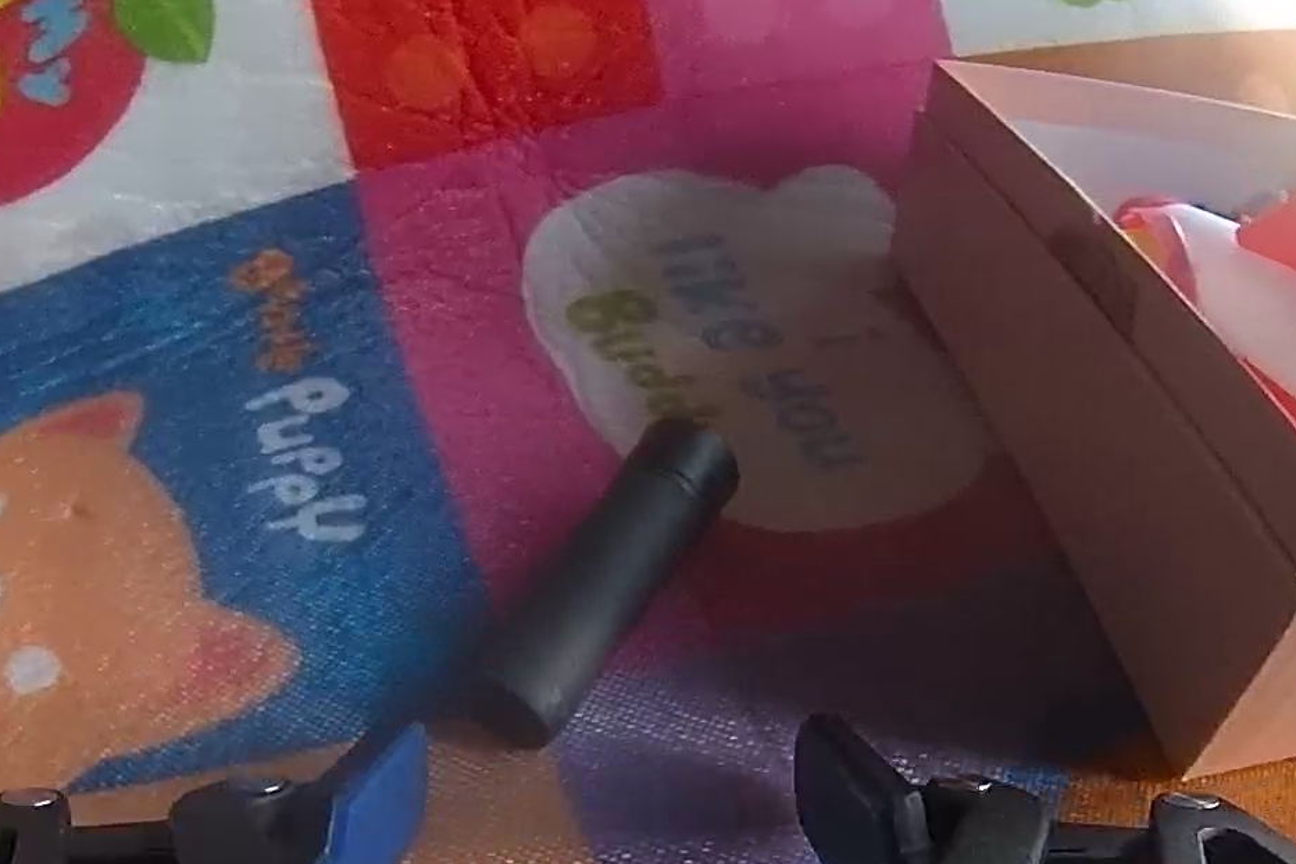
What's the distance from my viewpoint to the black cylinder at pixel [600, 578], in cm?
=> 18.8
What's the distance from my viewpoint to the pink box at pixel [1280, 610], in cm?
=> 14.1
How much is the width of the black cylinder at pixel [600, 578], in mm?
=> 19
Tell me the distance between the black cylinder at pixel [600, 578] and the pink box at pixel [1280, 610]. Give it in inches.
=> 4.7
